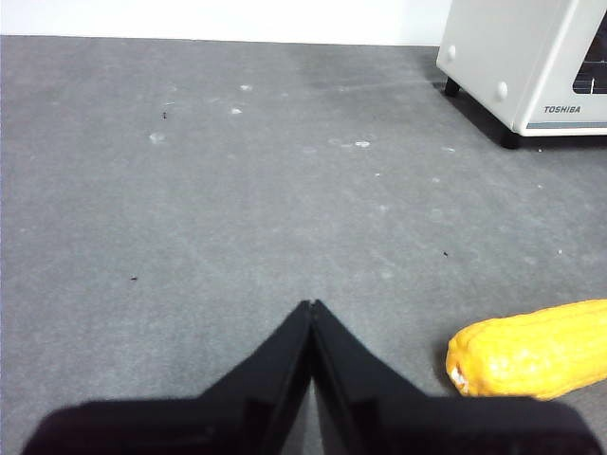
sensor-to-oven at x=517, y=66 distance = 42.3 centimeters
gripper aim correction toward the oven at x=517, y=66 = right: 20.1 centimeters, up: 7.1 centimeters
